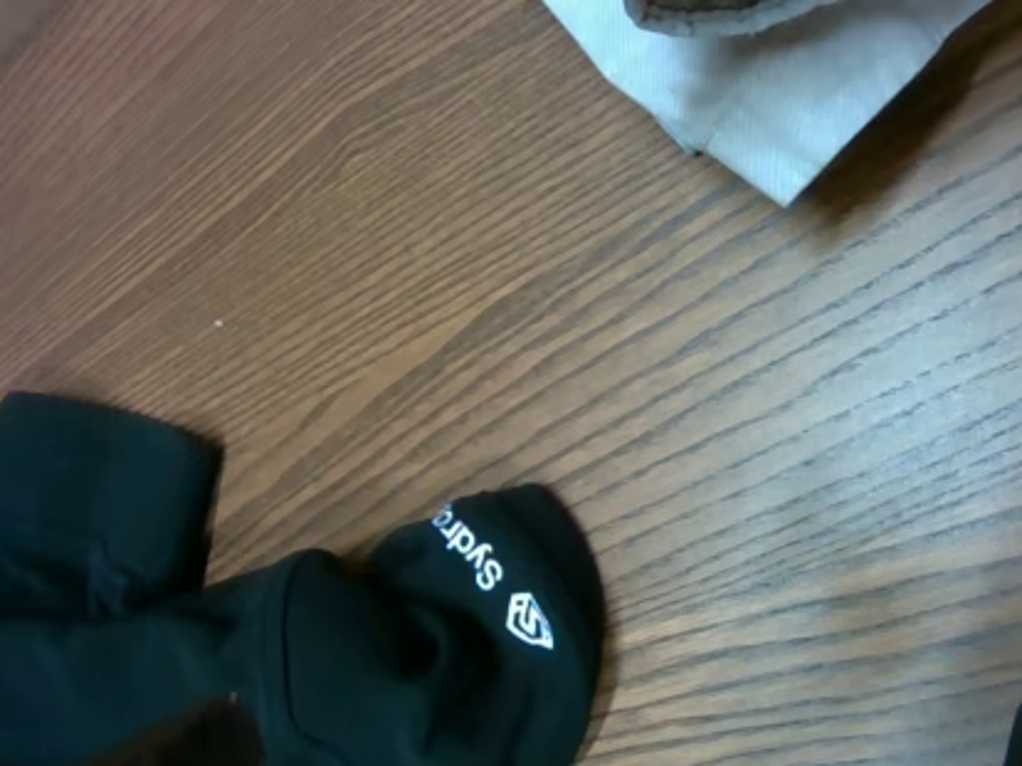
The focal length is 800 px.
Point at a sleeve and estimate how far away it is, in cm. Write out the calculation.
Position in the image: (77, 505)
Endpoints: (53, 608), (95, 405)
Size in pixels = √((95 - 53)² + (608 - 405)²) = 207 px
Actual size ≈ 8.8 cm
Distance = focal length · actual size / size in pixels = 800 · 8.8 / 207 = 34.0 cm
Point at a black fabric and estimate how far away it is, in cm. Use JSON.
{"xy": [43, 638], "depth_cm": 31.5}
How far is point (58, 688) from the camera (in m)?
0.309
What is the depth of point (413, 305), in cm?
29.2
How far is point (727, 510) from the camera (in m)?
0.241
